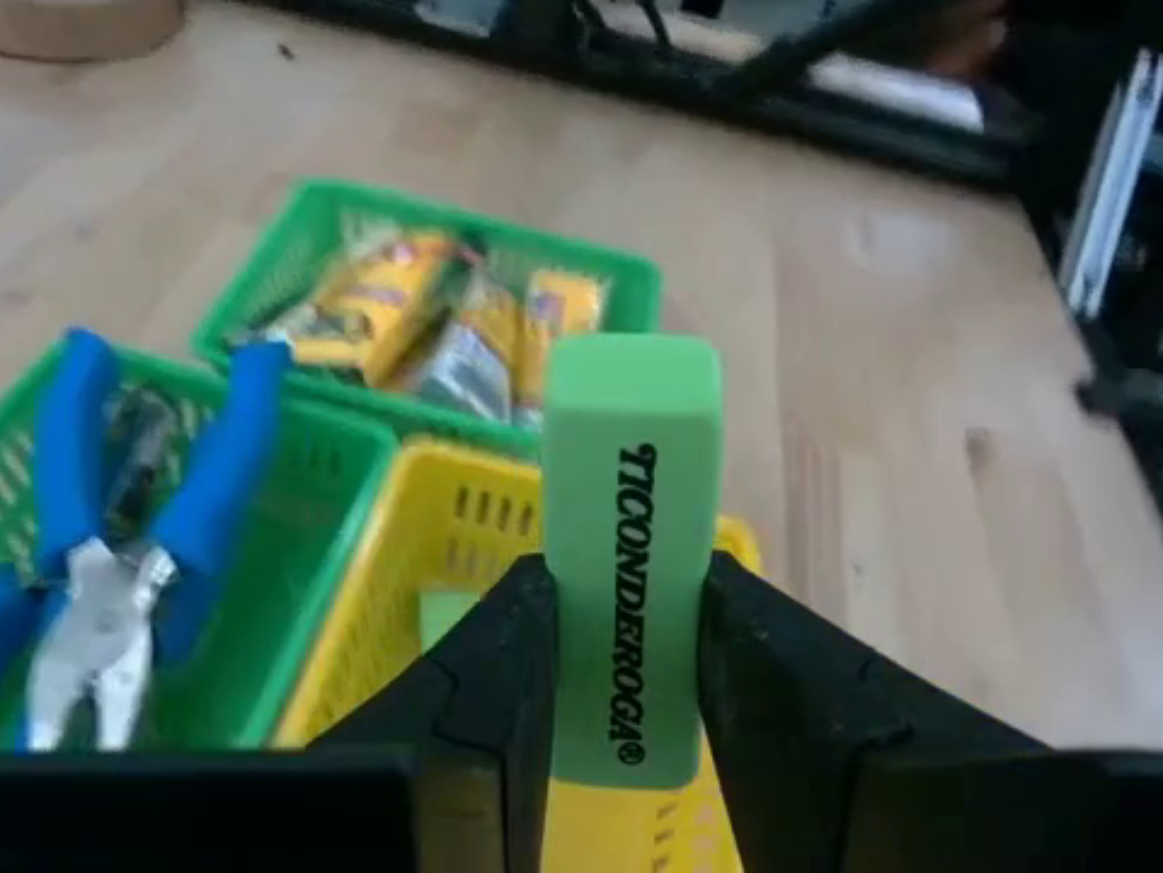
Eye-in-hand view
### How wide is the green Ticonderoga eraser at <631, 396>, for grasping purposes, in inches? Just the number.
0.7

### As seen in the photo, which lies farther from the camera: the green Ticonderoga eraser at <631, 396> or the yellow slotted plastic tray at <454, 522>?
yellow slotted plastic tray

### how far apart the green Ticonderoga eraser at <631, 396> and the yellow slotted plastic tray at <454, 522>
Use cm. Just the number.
17.6

